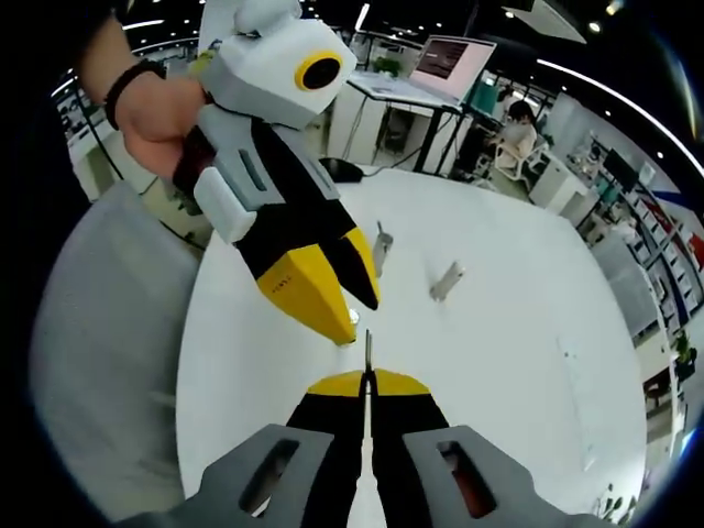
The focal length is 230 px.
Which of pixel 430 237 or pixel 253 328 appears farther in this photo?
pixel 430 237

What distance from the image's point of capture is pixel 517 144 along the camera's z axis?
151.7 centimetres

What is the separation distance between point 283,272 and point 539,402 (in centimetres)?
37.5

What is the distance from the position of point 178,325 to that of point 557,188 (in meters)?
3.50

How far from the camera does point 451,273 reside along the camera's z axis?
10.49 inches

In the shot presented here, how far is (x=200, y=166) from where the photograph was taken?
0.08 meters

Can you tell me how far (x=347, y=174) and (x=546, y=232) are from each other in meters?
0.60

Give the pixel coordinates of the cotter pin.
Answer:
[369, 350]

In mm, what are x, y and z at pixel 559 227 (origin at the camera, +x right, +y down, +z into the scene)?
(705, -150, 612)

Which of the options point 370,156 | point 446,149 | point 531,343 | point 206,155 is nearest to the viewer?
point 206,155

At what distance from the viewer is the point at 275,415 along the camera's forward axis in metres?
0.18

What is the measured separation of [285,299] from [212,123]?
0.09 m

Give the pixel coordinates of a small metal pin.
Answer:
[353,317]

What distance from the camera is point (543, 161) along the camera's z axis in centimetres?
235.0

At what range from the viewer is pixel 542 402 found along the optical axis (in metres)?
0.23

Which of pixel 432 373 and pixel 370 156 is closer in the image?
pixel 432 373

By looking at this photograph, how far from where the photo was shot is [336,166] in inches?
16.26

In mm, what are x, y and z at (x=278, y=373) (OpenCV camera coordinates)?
(-85, 105, 206)

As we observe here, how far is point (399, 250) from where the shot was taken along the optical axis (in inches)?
13.59
